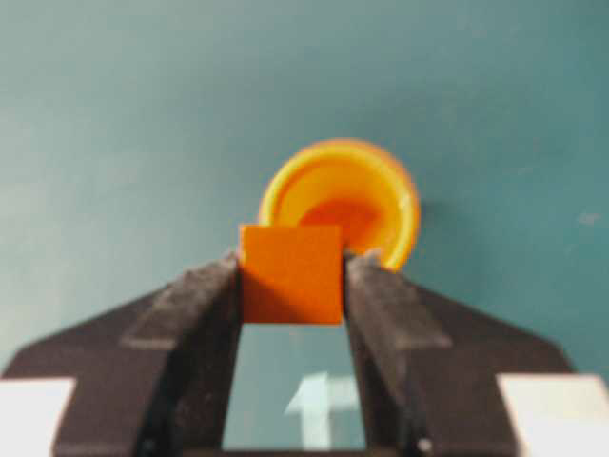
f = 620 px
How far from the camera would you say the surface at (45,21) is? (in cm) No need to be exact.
30
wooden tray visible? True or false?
false
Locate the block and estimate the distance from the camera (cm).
(290,273), 15 cm
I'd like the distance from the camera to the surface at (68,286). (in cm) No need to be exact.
28
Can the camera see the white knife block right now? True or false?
false
